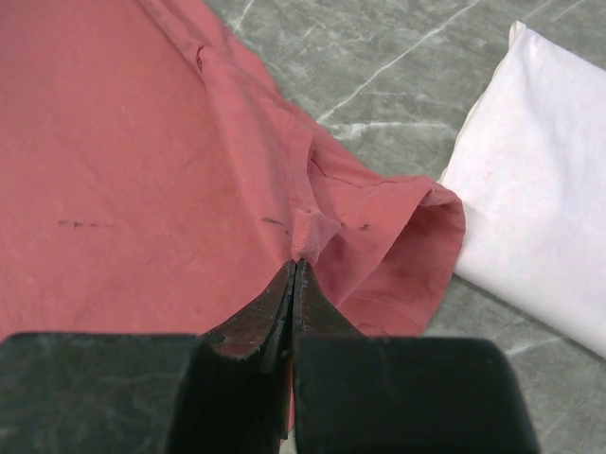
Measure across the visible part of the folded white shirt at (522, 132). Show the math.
Real size ~ 23.2 cm
Endpoints: (522, 24), (522, 309)
Size in pixels = 309 - 24 = 285 px
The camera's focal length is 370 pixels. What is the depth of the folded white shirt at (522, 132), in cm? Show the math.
Depth = focal length * real size / size in pixels = 370 * 23.2 / 285 = 30.1 cm
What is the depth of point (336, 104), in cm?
33.1
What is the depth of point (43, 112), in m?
0.34
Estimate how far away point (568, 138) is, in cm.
29.1
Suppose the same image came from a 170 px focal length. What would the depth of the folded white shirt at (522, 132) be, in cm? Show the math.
Depth = focal length * real size / size in pixels = 170 * 23.2 / 285 = 13.8 cm
